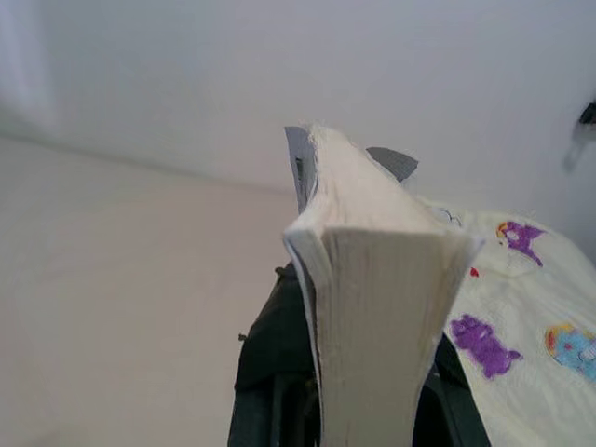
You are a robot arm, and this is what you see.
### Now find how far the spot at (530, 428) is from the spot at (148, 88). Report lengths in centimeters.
~102.2 cm.

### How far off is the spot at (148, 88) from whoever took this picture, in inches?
~37.5 in.

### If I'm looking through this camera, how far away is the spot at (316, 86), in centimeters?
~89.9 cm.

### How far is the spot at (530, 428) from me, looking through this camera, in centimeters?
~50.0 cm.

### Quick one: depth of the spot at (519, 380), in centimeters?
~56.7 cm.

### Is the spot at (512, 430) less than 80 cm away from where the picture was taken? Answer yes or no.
Yes.

